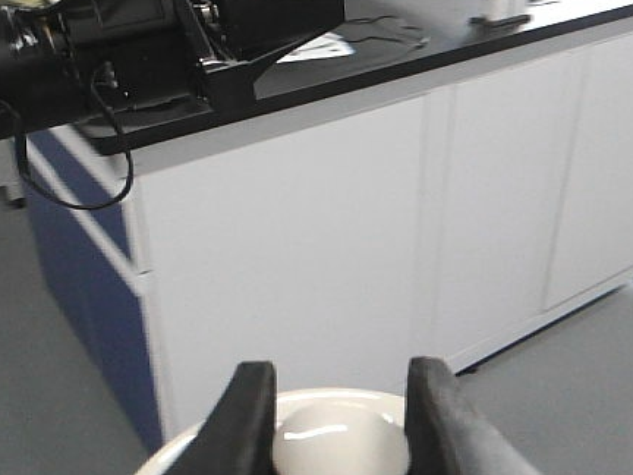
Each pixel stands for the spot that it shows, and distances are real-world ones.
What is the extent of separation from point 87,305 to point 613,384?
1.127 metres

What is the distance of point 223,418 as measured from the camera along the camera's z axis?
9.8 cm

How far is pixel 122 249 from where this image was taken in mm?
1047

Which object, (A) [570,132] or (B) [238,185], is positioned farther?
(A) [570,132]

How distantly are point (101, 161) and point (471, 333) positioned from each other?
0.880 m

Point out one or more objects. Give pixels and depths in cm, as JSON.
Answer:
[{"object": "white island bench", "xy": [498, 200], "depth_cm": 137.6}]

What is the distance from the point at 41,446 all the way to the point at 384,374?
0.691 meters

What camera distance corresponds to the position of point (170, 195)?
986 mm

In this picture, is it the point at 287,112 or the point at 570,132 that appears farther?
the point at 570,132

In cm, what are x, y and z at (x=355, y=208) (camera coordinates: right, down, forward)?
(6.4, -4.6, 118.0)

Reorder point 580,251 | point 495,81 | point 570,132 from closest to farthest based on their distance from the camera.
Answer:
point 495,81
point 570,132
point 580,251

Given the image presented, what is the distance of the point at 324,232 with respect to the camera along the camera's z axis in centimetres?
116.7

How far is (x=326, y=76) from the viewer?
3.411 ft

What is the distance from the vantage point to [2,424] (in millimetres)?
1520

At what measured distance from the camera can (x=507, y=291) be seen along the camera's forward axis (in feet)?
5.018

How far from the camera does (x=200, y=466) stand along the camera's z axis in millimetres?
86

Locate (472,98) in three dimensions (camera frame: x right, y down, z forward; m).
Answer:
(0.262, -0.232, 1.214)

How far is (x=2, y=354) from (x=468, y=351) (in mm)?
1064
